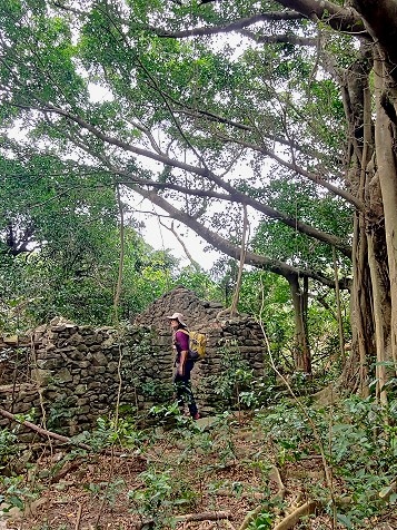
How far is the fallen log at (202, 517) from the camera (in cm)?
295.7
